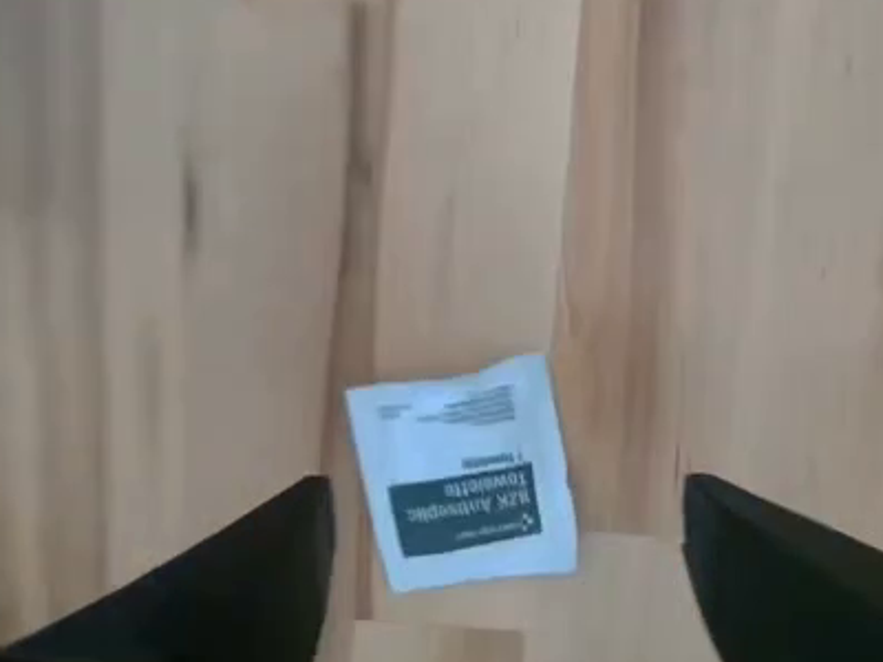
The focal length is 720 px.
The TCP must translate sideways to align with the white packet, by 0.8 centimetres to the left.
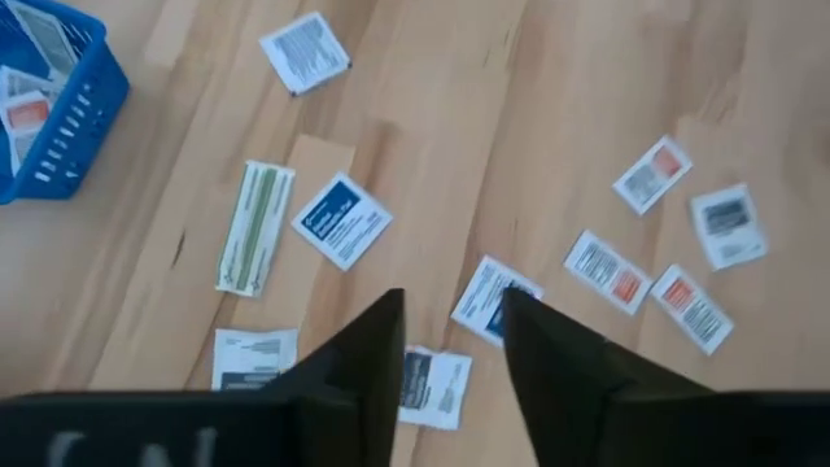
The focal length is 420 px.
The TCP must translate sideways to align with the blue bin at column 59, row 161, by 21.8 centimetres to the left.
